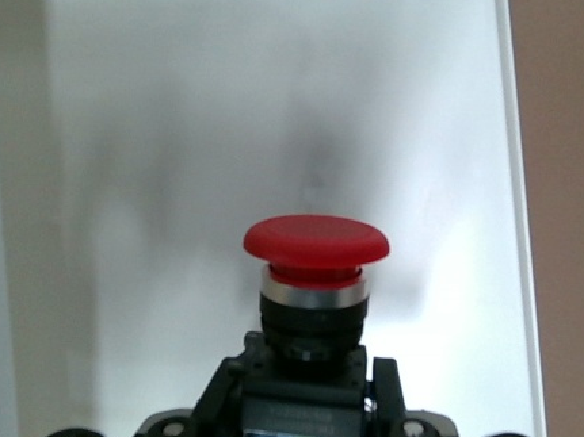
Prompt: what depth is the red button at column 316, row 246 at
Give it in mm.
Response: 137 mm.

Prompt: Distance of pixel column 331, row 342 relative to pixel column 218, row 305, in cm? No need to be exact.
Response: 9 cm.

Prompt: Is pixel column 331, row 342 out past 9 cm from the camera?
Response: Yes.

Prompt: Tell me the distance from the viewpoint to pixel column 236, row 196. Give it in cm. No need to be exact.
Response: 22 cm.

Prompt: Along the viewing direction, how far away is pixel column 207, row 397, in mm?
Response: 138 mm.

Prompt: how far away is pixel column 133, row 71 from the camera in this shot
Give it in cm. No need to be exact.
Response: 22 cm.

